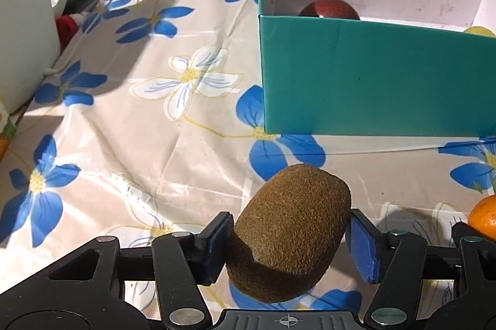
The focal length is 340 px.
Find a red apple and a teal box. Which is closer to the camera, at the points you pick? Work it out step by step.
Red apple: at (326, 8), depth ≈ 29.8 cm
Teal box: at (402, 71), depth ≈ 22.9 cm
Compare the depths: 22.9 < 29.8
Closer to the camera: teal box
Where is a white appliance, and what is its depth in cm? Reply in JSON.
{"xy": [12, 7], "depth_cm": 27.0}
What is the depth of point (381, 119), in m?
0.268
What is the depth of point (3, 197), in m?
0.230
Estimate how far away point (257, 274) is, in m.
0.116
